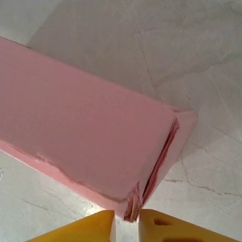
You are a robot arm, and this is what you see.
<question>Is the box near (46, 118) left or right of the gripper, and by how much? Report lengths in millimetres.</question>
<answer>For the box near (46, 118): 31 mm left.</answer>
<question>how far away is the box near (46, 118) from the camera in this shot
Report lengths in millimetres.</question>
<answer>I'd say 100 mm.</answer>
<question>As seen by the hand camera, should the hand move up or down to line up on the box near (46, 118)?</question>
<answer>Camera frame says up.</answer>
